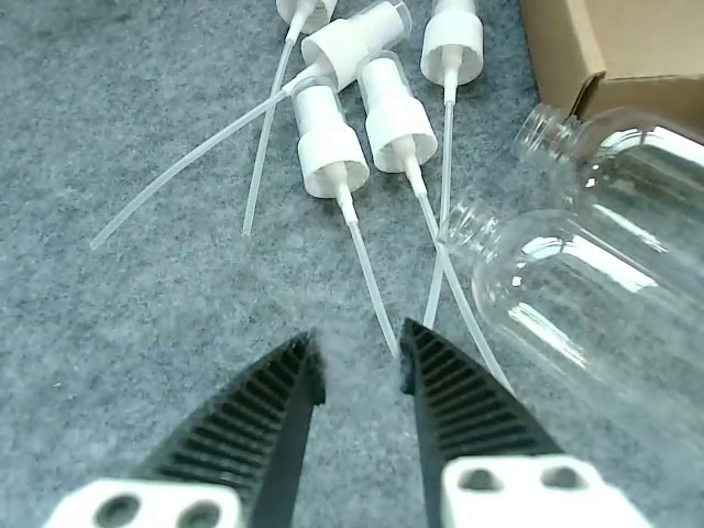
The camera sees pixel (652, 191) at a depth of 0.17 m.
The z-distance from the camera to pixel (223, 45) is 0.20 m.
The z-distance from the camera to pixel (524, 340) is 0.15 m.
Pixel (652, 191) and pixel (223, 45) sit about 0.17 m from each other.
